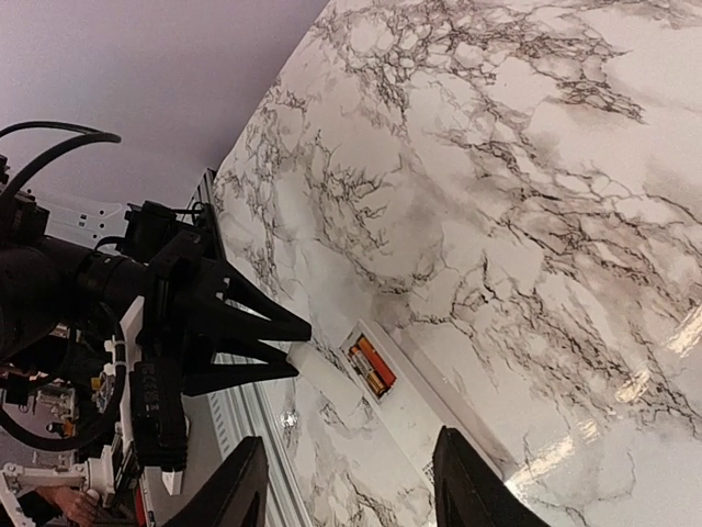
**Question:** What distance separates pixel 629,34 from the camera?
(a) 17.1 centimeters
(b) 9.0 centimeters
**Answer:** a

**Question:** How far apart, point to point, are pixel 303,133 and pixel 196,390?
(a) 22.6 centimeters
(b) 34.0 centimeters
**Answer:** b

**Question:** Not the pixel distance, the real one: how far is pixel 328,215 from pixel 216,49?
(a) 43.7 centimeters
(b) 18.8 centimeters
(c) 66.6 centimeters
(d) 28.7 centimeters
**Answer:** a

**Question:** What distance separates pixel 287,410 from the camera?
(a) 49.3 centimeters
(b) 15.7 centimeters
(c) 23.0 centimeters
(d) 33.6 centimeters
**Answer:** d

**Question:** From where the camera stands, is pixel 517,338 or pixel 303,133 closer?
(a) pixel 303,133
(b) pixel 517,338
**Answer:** b

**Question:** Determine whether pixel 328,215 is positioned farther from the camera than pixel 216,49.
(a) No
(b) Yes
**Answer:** a

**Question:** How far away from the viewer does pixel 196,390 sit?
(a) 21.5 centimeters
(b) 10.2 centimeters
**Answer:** a

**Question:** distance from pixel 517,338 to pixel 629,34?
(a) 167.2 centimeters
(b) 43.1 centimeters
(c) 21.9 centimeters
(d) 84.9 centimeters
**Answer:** c

